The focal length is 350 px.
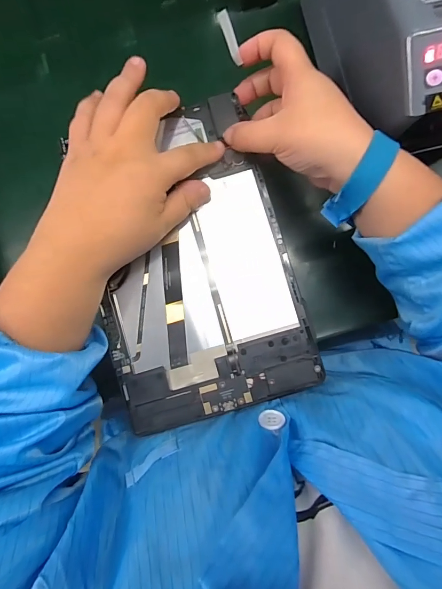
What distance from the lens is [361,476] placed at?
0.650 ft

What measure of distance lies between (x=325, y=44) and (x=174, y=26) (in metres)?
0.16

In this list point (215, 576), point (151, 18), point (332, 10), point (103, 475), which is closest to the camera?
point (215, 576)

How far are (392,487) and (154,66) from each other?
0.42m

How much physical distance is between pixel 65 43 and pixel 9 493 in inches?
17.09

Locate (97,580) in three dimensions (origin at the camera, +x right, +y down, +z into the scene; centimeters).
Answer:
(-6.5, 15.2, 18.8)

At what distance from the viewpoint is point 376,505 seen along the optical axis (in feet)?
0.60

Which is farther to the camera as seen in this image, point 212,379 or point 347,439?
point 212,379

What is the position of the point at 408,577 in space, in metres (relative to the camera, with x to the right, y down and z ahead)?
(0.085, 0.128, 0.160)

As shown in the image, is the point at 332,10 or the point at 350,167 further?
the point at 332,10

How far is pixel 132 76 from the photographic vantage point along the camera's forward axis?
0.808 ft

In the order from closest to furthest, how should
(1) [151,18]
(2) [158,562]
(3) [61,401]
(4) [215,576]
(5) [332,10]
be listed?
(4) [215,576] < (2) [158,562] < (3) [61,401] < (5) [332,10] < (1) [151,18]

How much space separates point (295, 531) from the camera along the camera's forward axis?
0.613 feet

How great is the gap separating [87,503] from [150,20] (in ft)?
1.49

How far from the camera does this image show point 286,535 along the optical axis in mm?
181

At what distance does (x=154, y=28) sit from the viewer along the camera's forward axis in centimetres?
38.0

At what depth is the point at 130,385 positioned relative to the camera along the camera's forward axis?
0.27 m

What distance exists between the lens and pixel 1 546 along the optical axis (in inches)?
7.54

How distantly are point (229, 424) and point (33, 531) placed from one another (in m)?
0.13

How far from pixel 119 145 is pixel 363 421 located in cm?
24.1

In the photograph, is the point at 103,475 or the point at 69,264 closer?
the point at 69,264

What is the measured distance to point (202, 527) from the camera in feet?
0.63

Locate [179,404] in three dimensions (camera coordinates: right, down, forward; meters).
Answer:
(-0.031, 0.082, 0.264)
